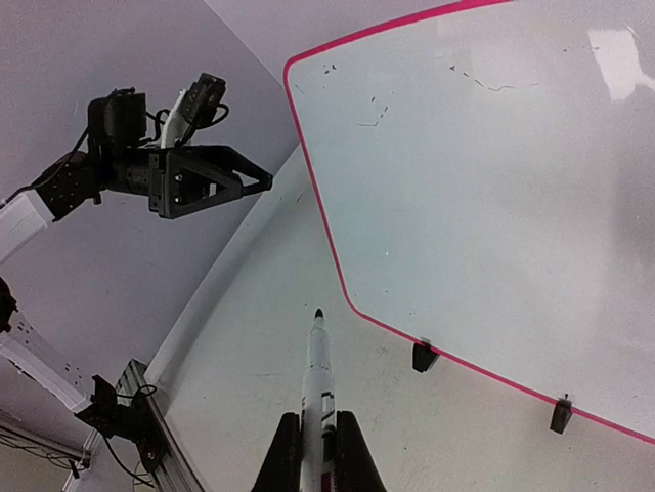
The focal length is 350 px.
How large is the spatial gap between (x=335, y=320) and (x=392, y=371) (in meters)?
0.121

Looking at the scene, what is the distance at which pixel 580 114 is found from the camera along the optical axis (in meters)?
0.146

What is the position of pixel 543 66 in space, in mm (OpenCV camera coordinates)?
(119, -96, 144)

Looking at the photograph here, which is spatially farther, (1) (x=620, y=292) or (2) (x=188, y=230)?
(2) (x=188, y=230)

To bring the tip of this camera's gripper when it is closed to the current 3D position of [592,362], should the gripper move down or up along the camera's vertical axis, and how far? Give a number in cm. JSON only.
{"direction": "down", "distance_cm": 3.2}

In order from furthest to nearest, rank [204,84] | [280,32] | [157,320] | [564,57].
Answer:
[157,320] → [280,32] → [204,84] → [564,57]

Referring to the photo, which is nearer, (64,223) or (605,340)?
(605,340)

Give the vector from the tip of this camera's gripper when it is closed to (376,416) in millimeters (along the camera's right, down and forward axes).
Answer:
(60, 135, 260)

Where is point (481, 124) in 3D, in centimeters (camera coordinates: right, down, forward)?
(9.6, -7.2, 18.6)

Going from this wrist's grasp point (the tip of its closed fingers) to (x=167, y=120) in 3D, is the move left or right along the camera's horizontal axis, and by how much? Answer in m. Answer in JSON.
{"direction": "left", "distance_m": 0.162}

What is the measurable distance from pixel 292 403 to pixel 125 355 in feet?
1.615

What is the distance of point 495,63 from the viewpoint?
16.0 centimetres

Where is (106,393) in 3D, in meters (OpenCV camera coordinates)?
(-0.370, 0.255, 0.502)

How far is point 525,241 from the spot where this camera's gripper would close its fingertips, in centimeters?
18.1

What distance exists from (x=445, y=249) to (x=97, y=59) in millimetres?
726

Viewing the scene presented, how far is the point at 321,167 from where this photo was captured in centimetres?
33.5

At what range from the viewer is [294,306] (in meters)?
0.537

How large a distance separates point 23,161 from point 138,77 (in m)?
0.294

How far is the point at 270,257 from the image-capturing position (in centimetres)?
65.1

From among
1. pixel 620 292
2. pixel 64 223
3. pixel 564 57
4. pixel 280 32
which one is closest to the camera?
pixel 564 57

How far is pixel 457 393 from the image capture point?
316 mm

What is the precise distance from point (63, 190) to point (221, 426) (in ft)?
1.308

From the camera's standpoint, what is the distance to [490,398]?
0.292 meters

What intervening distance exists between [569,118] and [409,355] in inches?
11.68

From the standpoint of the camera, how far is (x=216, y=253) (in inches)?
31.94

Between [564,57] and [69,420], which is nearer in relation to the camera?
[564,57]

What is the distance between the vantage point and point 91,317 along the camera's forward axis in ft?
2.103
